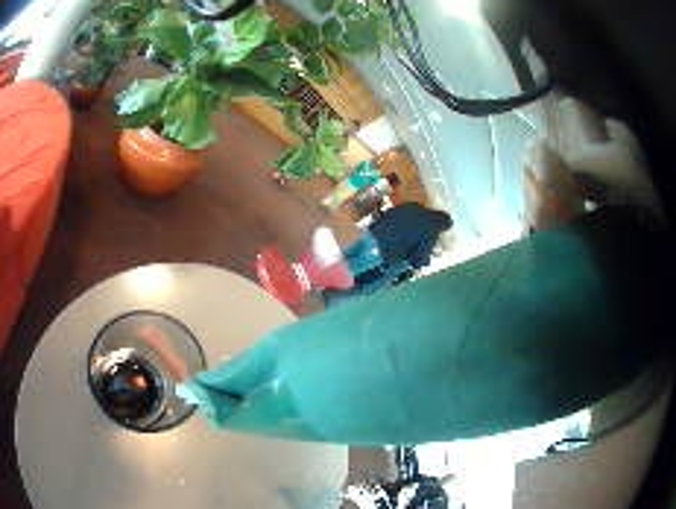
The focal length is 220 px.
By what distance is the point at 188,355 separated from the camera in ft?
0.626

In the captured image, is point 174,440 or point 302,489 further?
point 302,489

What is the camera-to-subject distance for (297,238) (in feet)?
9.805

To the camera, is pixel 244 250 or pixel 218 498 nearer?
pixel 218 498

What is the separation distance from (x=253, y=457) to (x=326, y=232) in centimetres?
150.4

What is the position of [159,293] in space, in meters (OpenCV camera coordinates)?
(-0.393, 0.067, 0.380)

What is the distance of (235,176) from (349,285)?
2128mm

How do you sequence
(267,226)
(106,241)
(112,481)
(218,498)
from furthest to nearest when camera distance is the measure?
(267,226) → (106,241) → (218,498) → (112,481)

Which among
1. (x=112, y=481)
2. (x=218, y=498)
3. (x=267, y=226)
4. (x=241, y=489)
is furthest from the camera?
(x=267, y=226)

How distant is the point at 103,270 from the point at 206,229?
3.066ft

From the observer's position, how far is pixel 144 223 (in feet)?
3.832

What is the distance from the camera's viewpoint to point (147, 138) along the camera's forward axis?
1.007m

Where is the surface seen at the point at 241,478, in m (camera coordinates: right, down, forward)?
(-0.178, 0.457, 0.264)

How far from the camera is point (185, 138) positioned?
1.695 feet

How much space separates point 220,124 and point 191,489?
4524 millimetres

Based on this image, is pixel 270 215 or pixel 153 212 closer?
pixel 153 212

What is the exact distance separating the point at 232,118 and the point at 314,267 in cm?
431.7

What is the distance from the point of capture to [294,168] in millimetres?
1770

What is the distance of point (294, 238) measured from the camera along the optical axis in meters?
2.902

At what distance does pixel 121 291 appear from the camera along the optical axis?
306 mm

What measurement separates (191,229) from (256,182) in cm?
167.5

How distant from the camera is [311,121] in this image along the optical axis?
74.63 inches

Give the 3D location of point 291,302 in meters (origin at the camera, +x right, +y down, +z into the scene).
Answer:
(-0.305, 0.314, 1.407)
